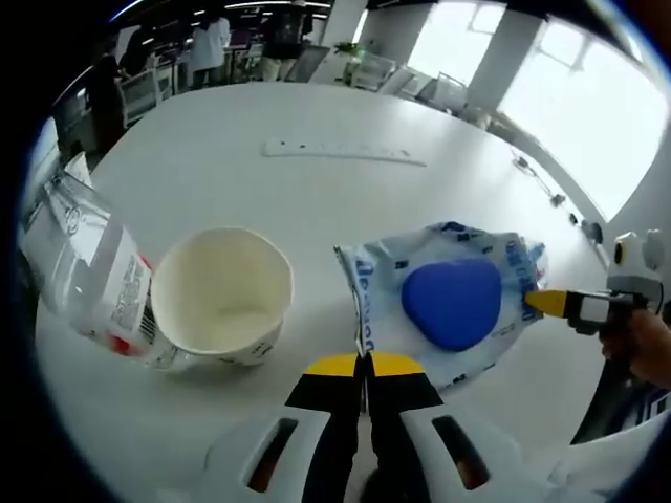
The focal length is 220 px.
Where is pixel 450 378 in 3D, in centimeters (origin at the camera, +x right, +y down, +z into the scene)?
(7.0, 8.9, 13.7)

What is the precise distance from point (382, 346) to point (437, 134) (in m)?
0.645

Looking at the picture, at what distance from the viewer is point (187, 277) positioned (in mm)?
96

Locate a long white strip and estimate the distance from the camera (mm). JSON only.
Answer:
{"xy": [344, 152], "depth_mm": 340}

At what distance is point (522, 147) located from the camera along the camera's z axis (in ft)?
5.357

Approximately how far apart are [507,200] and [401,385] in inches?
20.91

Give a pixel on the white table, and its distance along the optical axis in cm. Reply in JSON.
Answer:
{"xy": [315, 199], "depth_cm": 25.4}

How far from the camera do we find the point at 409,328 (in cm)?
14.3

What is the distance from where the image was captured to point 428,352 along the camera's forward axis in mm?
141

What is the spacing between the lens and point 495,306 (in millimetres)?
168

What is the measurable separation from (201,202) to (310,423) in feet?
0.843

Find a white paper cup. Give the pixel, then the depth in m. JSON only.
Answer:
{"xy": [222, 299], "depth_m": 0.135}

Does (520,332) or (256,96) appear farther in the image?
(256,96)

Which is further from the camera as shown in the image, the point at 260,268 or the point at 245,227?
the point at 245,227

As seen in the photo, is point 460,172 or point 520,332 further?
point 460,172

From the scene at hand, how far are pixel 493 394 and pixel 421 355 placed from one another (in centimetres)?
11.9

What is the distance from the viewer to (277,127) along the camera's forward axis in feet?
1.156

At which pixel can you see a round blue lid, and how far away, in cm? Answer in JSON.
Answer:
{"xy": [453, 304], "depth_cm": 15.6}

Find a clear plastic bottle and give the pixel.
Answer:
[89,278]

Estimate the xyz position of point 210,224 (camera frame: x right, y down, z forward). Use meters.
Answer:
(-0.155, -0.035, 0.197)

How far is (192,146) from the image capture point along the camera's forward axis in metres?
0.270

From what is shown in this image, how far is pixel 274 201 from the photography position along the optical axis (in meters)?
0.237
